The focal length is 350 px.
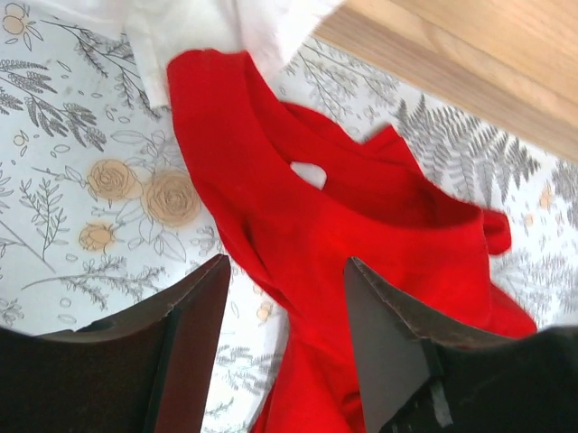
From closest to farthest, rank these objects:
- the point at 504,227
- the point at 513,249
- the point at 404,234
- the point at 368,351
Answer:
the point at 368,351, the point at 404,234, the point at 504,227, the point at 513,249

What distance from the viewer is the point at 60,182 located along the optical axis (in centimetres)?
22.2

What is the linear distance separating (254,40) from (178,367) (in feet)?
0.66

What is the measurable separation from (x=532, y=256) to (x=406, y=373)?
333mm

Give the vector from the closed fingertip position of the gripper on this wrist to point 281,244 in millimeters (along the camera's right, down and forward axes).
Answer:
(-2, -5, 70)

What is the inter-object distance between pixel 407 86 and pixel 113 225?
0.24 meters

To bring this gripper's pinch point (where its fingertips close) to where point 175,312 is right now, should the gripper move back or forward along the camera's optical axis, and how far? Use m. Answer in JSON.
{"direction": "back", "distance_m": 0.063}

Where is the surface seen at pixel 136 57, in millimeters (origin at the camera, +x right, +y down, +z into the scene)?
(-98, -104, 220)

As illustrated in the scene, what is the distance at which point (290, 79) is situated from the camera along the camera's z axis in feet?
0.83

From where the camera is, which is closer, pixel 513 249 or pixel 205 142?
pixel 205 142

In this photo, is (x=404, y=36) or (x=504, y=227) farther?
(x=504, y=227)

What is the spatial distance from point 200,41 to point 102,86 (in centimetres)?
7.0

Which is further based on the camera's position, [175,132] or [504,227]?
[504,227]

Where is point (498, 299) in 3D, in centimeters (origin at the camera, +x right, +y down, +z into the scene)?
(16.7, 6.3, 28.0)

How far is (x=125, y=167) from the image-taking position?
23.1 cm

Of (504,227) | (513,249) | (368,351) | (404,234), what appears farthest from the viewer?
(513,249)

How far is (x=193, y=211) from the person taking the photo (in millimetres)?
246

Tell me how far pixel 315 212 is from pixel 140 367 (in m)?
0.16

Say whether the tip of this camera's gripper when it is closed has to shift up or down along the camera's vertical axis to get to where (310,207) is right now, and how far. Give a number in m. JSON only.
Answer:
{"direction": "up", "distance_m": 0.027}

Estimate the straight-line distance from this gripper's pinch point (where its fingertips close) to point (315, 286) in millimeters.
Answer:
75

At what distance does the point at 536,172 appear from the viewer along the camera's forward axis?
0.32 meters

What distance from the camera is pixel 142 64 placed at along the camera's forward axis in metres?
0.22

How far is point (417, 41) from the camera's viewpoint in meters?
0.22

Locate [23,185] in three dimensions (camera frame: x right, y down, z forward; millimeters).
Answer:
(-168, -23, 217)

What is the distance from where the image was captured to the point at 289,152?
0.24 meters

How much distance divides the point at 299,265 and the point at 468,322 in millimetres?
110

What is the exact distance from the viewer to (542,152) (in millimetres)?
323
